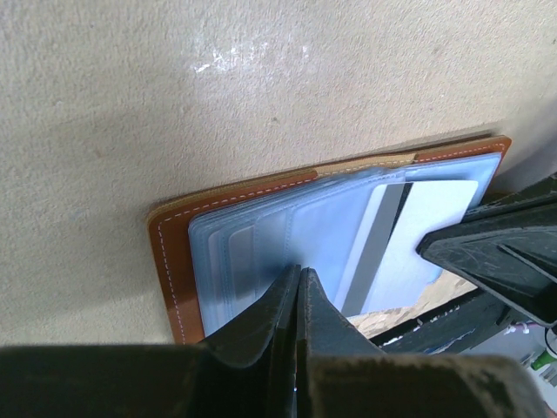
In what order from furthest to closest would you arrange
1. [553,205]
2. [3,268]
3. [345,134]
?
[553,205] → [345,134] → [3,268]

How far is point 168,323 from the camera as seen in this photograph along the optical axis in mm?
151

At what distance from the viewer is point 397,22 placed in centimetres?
10.9

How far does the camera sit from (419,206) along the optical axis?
156 mm

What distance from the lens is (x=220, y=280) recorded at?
13.4cm

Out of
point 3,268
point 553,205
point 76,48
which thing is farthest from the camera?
point 553,205

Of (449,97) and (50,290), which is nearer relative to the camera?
(50,290)

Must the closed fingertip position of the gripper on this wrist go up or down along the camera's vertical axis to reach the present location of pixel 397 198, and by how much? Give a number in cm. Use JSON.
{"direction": "up", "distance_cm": 3.0}

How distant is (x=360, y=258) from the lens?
0.163 meters

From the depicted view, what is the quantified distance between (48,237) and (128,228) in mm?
20

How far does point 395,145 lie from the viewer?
0.470ft

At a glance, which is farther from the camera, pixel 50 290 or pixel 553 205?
pixel 553 205

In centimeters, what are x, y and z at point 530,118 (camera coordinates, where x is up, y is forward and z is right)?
(4.5, 17.4, 12.6)

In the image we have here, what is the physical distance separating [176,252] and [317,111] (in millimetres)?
63

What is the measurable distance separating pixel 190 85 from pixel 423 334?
0.937 feet

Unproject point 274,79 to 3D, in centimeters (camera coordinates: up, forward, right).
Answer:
(3.6, 10.5, -0.1)

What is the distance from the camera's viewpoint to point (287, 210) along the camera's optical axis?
12.8 cm

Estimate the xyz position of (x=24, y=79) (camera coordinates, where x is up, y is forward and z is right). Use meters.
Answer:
(0.026, 0.082, -0.052)

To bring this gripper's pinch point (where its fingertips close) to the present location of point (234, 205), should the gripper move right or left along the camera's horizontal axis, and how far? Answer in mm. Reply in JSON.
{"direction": "left", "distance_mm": 22}

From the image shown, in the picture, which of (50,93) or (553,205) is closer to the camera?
(50,93)

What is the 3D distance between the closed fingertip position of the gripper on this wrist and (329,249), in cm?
1.6

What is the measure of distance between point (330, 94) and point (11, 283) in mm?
106

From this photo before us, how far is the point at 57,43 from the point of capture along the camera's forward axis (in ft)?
0.264

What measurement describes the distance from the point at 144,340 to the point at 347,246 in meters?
0.089

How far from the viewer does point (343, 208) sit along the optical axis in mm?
140

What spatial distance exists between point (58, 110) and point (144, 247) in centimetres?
4.9

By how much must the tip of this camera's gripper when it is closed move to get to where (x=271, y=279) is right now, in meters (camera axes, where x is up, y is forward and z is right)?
(-0.001, -0.003, -0.011)
